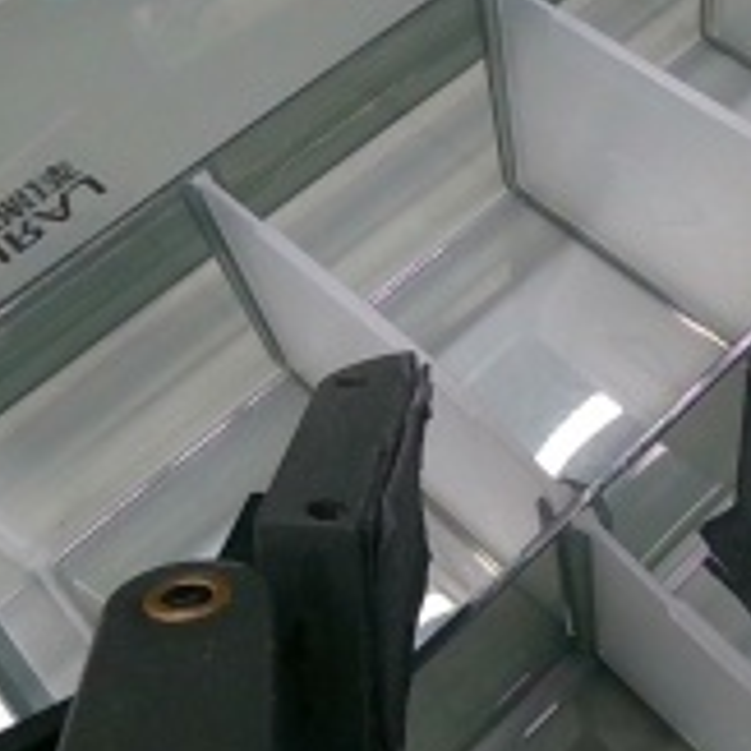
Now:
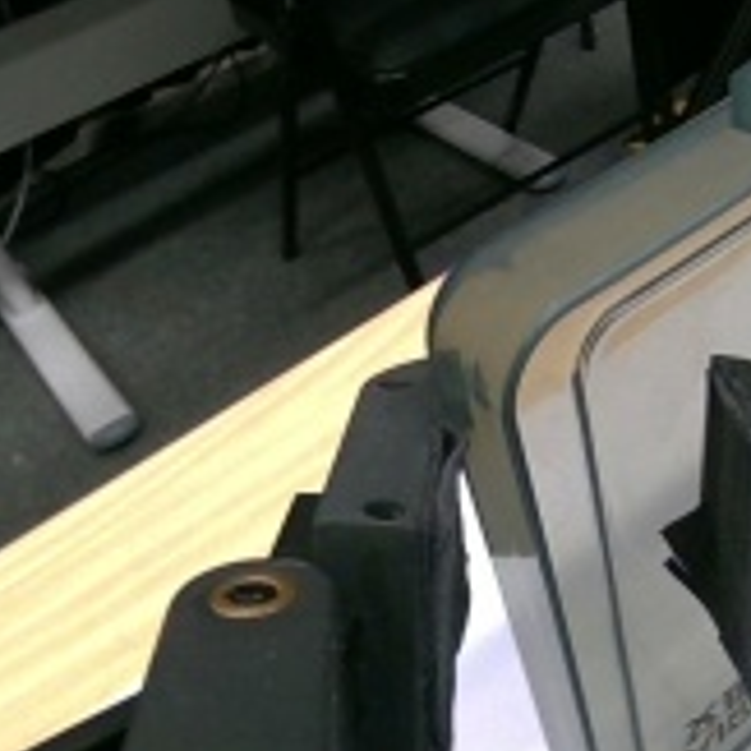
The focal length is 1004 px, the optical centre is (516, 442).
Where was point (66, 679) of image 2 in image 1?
out of view
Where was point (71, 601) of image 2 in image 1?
out of view
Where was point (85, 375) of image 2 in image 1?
out of view
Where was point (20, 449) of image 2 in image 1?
out of view
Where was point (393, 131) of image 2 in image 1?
out of view
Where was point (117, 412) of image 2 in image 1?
out of view
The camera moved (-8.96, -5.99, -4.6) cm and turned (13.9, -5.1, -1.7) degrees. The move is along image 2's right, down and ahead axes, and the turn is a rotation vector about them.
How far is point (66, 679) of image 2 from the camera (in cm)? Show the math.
Same point in image 1: out of view, so can't triangulate
Depth by eye ≈ 29.0 cm
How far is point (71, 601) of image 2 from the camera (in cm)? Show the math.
Same point in image 1: out of view, so can't triangulate
Depth by eye ≈ 30.9 cm
